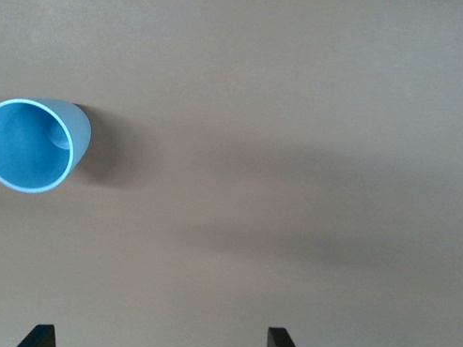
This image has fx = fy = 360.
left or right the light-blue cup: Left
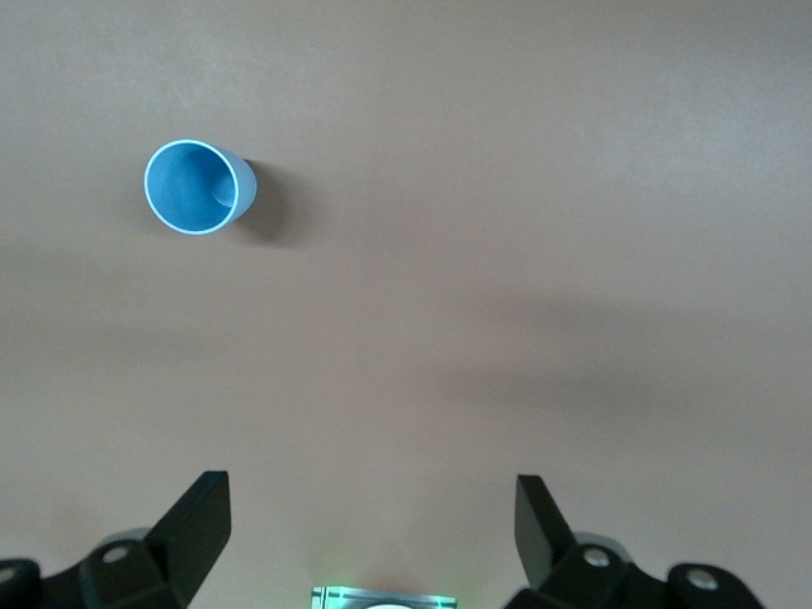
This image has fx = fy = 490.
left or right the light-blue cup: Left
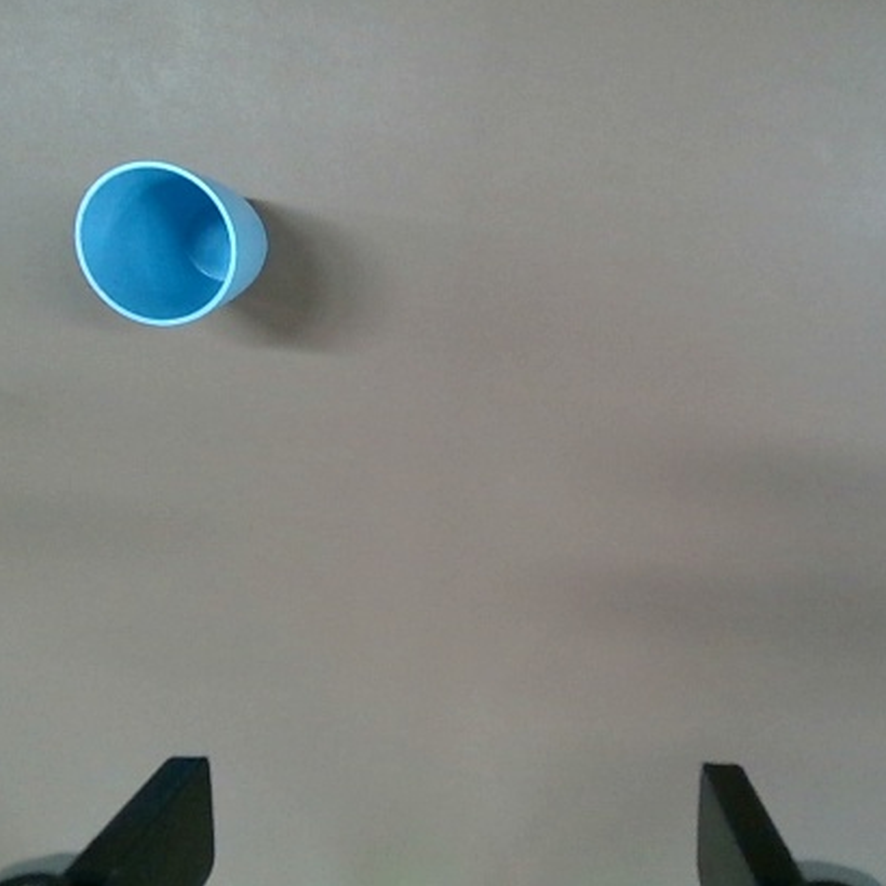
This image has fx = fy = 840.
left or right the light-blue cup: Left
